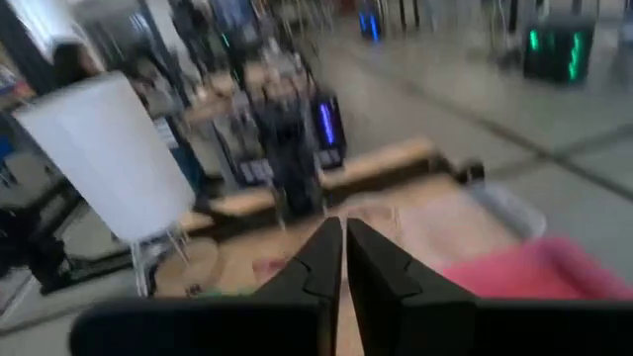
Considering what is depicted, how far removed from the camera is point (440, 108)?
3.199m

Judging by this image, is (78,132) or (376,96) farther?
(376,96)

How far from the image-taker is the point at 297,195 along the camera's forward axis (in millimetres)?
747

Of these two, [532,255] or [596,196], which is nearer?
[532,255]

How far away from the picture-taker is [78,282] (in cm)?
76.4

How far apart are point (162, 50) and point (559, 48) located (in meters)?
3.394

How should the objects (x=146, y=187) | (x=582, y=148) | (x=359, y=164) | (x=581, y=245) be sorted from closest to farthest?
(x=146, y=187) → (x=359, y=164) → (x=581, y=245) → (x=582, y=148)

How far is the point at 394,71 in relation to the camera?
14.754 ft

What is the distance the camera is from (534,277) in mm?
489

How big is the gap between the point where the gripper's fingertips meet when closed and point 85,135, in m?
0.498

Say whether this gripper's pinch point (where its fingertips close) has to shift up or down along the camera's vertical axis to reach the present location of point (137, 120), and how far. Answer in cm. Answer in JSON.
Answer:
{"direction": "up", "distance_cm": 10.9}

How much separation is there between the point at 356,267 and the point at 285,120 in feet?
1.666

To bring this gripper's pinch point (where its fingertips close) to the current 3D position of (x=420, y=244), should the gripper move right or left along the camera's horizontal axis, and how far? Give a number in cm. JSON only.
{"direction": "right", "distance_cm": 18.9}

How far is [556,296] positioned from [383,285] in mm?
536

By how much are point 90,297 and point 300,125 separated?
0.625 metres

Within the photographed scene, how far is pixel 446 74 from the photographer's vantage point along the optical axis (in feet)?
13.096

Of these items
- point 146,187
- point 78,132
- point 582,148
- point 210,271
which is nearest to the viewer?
point 78,132

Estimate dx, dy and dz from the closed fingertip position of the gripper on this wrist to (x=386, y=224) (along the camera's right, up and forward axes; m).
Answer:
(0.140, -0.085, 0.573)

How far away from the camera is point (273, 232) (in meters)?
0.754

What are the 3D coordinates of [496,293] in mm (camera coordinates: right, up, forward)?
(279, -181, 492)

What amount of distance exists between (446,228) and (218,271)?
47.2 centimetres

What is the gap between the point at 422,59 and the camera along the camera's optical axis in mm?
4643

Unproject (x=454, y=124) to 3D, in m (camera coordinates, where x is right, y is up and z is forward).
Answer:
(1.234, 0.461, 2.841)

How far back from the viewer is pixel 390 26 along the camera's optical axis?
5.746m

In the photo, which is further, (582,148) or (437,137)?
(437,137)

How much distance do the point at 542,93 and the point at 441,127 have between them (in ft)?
3.336

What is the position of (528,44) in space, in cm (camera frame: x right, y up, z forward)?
(217.2, 133.3, 324.0)
